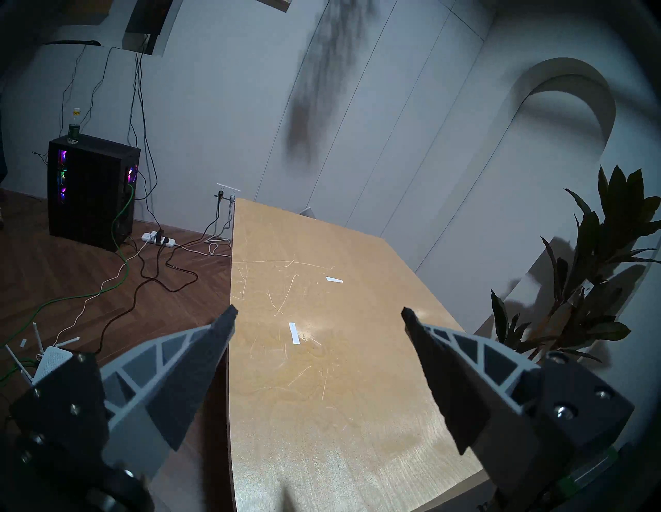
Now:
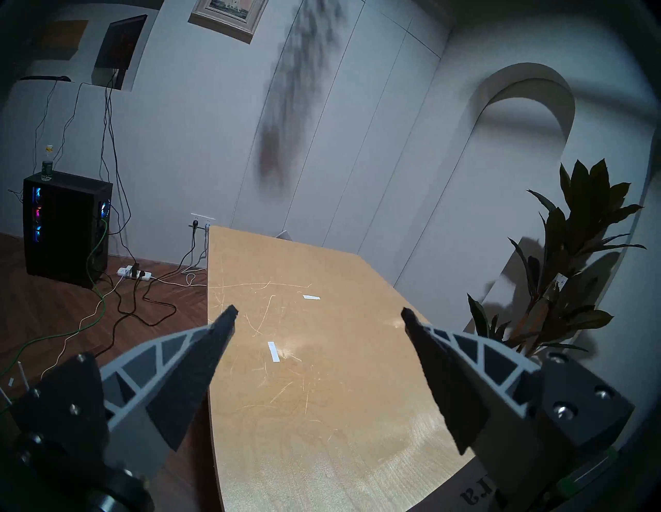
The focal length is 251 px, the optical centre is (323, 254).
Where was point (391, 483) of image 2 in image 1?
[401, 479]
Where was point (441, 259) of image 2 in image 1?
[467, 250]
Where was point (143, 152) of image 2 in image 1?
[172, 119]
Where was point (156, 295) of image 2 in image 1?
[179, 262]
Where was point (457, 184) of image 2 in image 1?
[492, 173]
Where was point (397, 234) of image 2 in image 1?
[423, 220]
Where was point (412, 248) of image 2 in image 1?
[438, 236]
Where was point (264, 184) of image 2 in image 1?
[291, 158]
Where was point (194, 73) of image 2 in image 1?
[227, 40]
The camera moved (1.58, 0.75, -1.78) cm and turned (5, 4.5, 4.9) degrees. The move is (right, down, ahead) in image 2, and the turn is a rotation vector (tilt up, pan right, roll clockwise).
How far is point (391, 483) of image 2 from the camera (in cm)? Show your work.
Same point in image 1: (401, 479)
Lens distortion: too large to triangulate
Estimated depth: about 26.0 cm
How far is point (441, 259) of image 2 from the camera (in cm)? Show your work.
Same point in image 1: (467, 250)
Lens distortion: small
Without the rotation = (467, 250) rotated by (-5, -4.5, -4.9) degrees = (442, 261)
Disparity in y = 261 - 259 = 2 px, too small to triangulate
Estimated depth: about 186.3 cm
